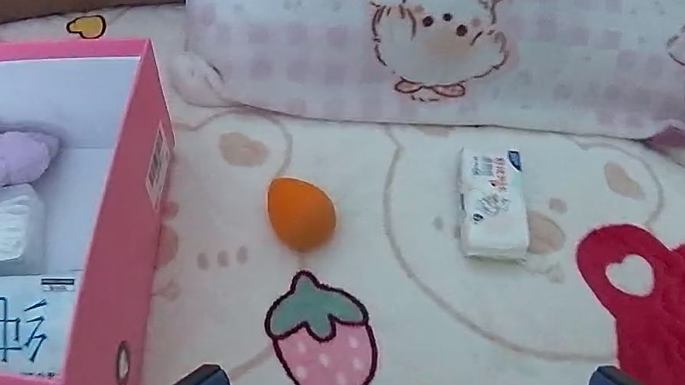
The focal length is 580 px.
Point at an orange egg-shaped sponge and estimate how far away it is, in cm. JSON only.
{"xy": [301, 212], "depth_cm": 35.1}
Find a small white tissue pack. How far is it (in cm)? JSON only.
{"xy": [494, 205], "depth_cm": 38.8}
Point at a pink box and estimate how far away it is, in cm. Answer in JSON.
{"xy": [110, 255], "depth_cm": 25.8}
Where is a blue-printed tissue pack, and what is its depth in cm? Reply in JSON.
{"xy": [5, 336], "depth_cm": 28.0}
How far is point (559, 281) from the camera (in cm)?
38.6
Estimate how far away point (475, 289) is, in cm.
37.4
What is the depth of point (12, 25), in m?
0.423
